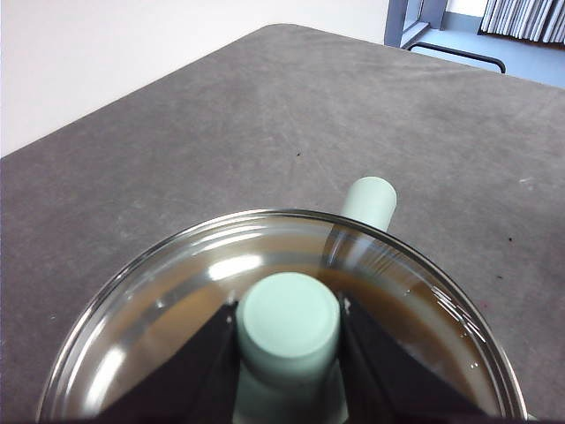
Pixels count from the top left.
In three-dimensional space, how far apart are the surface at <241, 139> and the surface at <339, 283> in cm? Answer: The segment joining the surface at <241, 139> and the surface at <339, 283> has a length of 35.1 centimeters.
What's the camera's distance to the surface at <519, 119> in cm? Answer: Along the camera's viewing axis, the surface at <519, 119> is 53.8 centimeters out.
From the camera's viewpoint, is the surface at <241, 139> closer in than the surface at <433, 350>? Answer yes or no. Answer: no
how far between the surface at <532, 118> and the surface at <525, 211>
I need it in cm. Answer: The real-world distance between the surface at <532, 118> and the surface at <525, 211> is approximately 19.9 centimeters.
Which one's further back, the surface at <525, 211> or the surface at <406, 143>? Answer: Measured from the camera, the farther of the surface at <525, 211> and the surface at <406, 143> is the surface at <406, 143>.
Where along the depth axis is the surface at <532, 118>, counting from the camera in cm? Answer: The range from the camera to the surface at <532, 118> is 54.0 centimeters.
